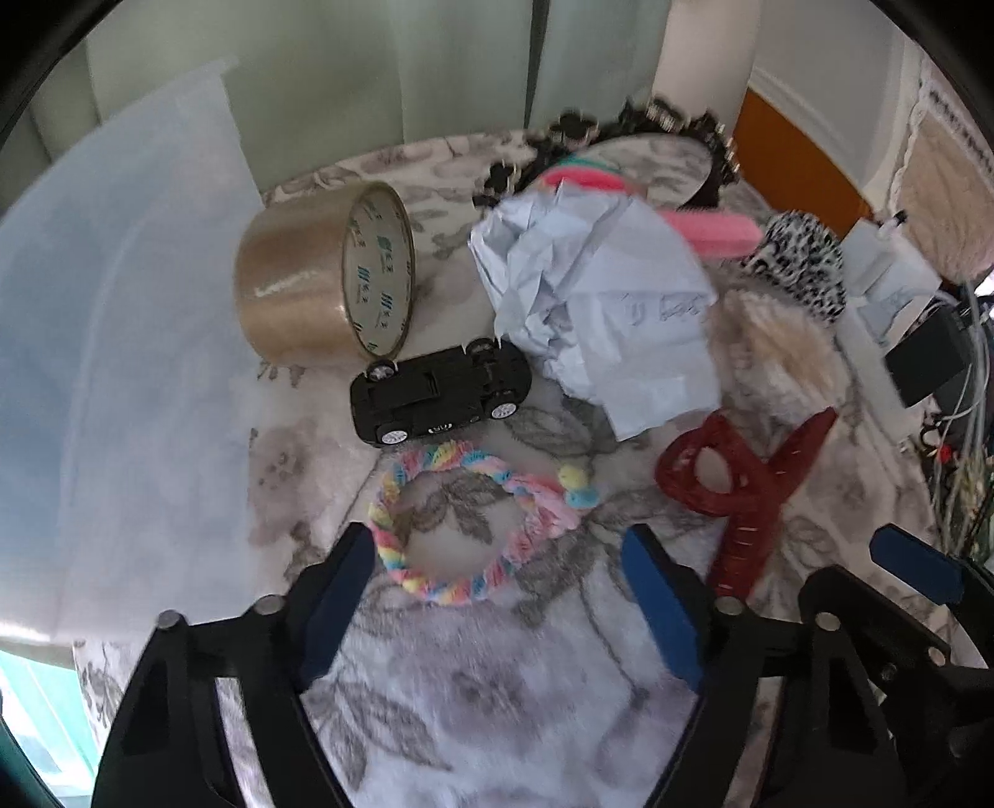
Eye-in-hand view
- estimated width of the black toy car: 0.031 meters.
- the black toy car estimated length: 0.069 meters.
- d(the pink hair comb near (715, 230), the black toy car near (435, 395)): 0.151 meters.
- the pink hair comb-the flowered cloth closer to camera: The flowered cloth.
